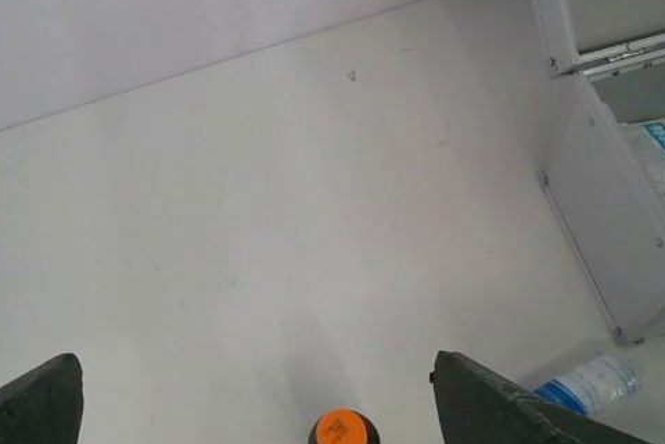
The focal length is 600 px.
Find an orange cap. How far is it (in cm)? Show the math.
Pixel: (341, 432)
Edges: (316, 436), (366, 436)
Apparent span = 366 − 316 = 50 px
True span ≈ 2.8 cm
Distance from the camera = focal length × true span ÷ apparent span = 600 × 2.8 ÷ 50 = 33.6 cm
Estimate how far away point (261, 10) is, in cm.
56.9
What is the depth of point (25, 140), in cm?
61.3
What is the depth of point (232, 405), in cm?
45.6
